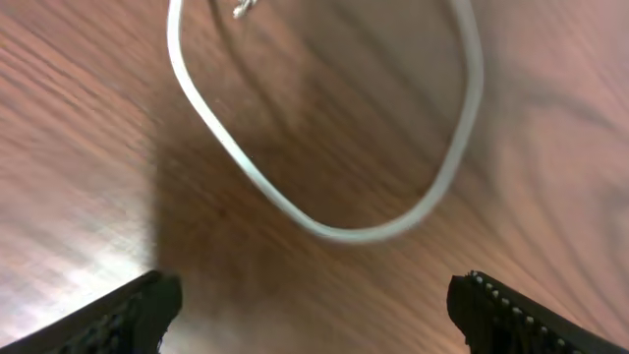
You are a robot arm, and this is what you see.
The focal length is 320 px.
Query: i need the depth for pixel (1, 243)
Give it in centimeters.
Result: 10 cm
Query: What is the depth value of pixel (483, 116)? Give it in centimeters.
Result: 15 cm
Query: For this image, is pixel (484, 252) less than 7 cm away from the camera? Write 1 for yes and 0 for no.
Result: 0
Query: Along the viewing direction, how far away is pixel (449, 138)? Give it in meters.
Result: 0.14 m
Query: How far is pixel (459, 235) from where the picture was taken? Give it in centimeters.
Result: 15 cm
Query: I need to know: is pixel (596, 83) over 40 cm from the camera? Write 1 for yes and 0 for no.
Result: 0
